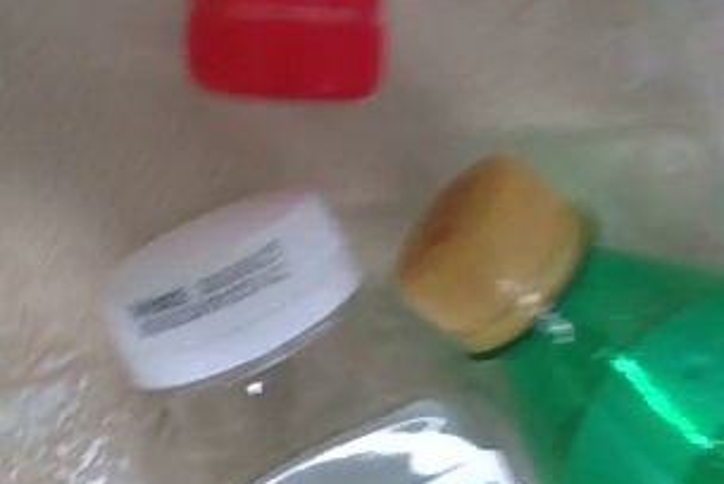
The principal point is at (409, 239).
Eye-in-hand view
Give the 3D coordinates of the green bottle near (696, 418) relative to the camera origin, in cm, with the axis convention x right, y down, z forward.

(4.6, 2.9, 14.8)

